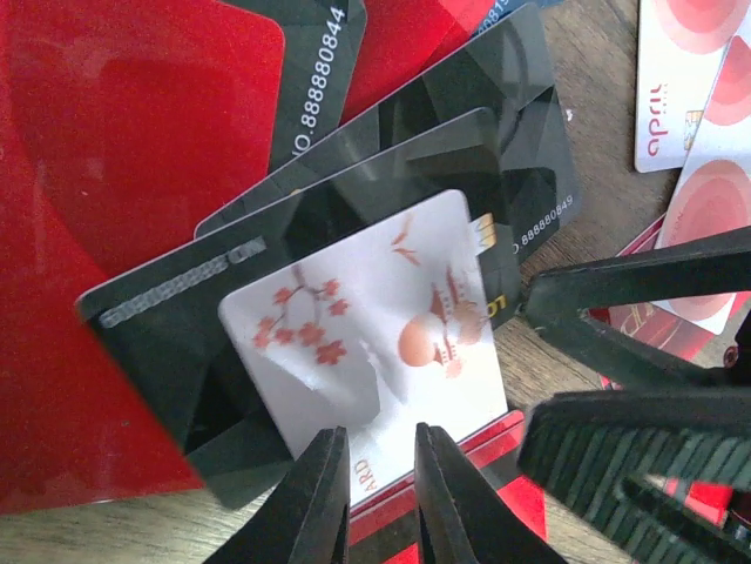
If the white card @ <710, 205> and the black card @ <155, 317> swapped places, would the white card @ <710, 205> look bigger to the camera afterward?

yes

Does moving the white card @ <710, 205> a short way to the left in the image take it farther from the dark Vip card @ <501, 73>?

no

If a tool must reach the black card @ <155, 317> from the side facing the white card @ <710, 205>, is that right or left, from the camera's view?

right

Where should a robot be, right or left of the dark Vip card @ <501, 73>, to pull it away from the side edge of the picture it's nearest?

left

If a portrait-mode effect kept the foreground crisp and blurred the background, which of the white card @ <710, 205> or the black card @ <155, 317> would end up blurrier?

the white card

